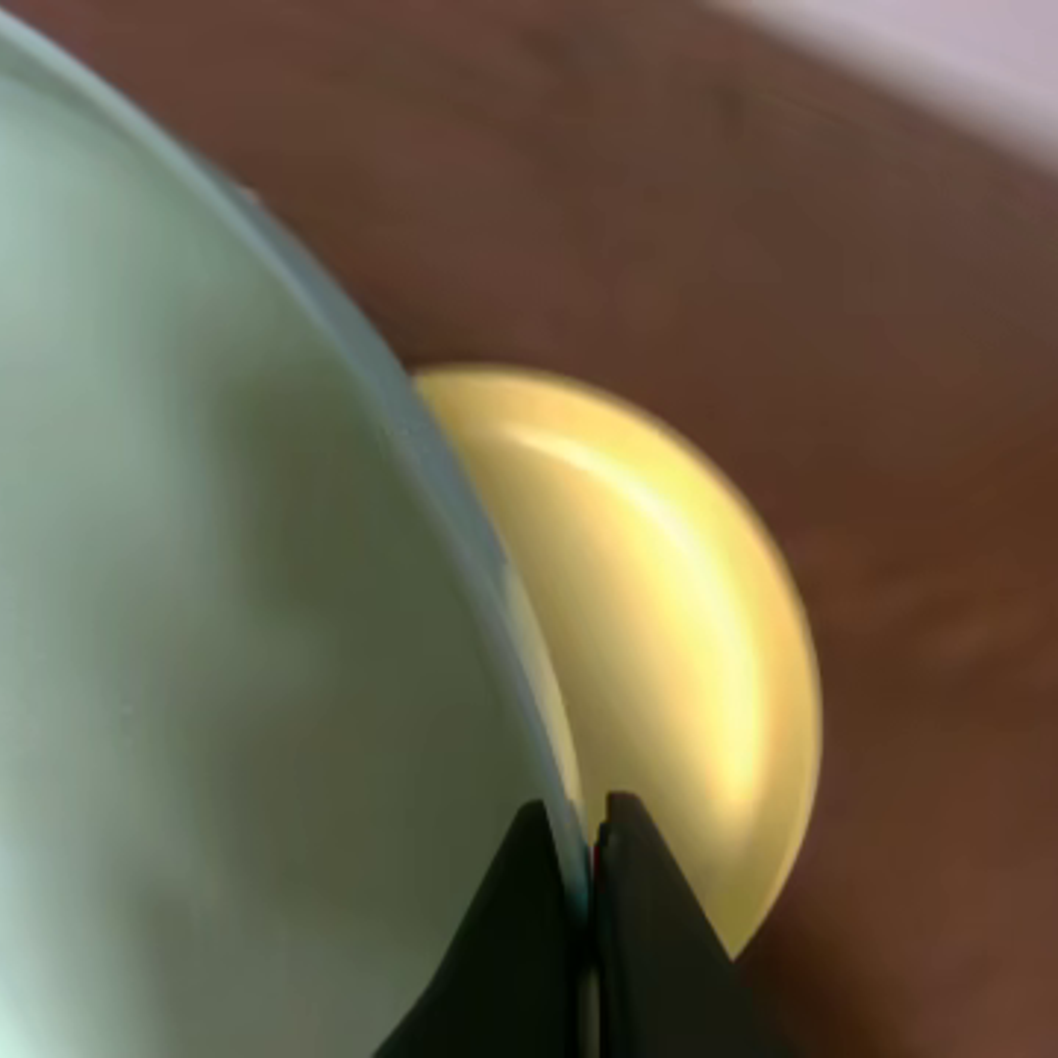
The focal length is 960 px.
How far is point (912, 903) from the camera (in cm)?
30.9
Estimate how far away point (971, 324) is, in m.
0.441
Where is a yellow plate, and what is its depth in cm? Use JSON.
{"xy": [645, 559], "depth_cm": 28.5}
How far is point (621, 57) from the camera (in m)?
0.422
